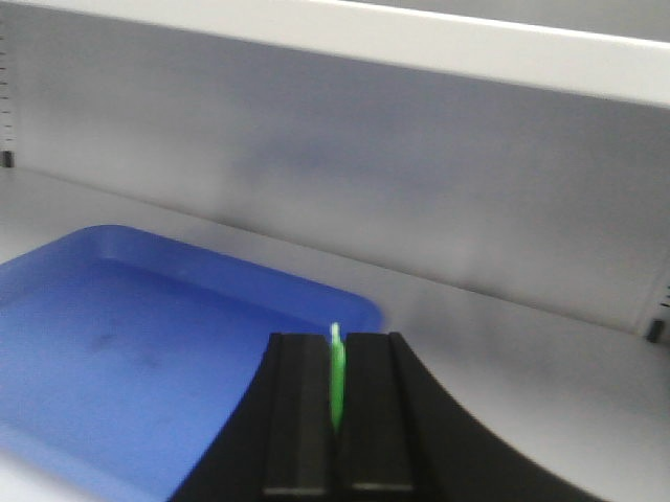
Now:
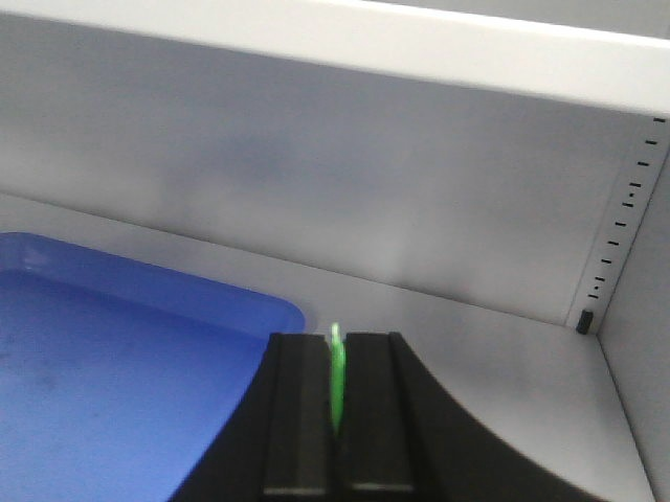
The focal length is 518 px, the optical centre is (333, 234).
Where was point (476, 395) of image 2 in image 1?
[549, 397]
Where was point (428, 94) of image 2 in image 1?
[504, 101]
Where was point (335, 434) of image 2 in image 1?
on the gripper
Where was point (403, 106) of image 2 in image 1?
[478, 112]
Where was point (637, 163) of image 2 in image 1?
out of view
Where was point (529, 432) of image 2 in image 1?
[603, 434]
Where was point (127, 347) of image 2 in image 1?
[217, 334]
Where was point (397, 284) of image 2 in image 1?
[462, 286]
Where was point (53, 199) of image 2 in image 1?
[135, 194]
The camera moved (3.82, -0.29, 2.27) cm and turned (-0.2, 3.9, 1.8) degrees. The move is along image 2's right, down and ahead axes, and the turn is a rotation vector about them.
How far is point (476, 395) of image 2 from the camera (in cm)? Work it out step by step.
Same point in image 1: (549, 397)
Lens distortion: small
With the camera's turn undone = (549, 397) rotated by (0.2, -3.9, -1.8) degrees = (513, 385)
Disparity in x = 513 - 476 = 37 px
Pixels from centre = 513 - 333 = 180 px
Depth = (focal length × move right - pixels from centre × move ahead) / disparity = (518 × 3.82 - 180 × 2.27) / 37 = (1978.76 - 408.6) / 37 = 1570.16 / 37 = 42.4 cm
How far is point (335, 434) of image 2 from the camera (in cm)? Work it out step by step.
Same point in image 1: it moves with the camera, so can't triangulate
Depth by eye ≈ 8.1 cm
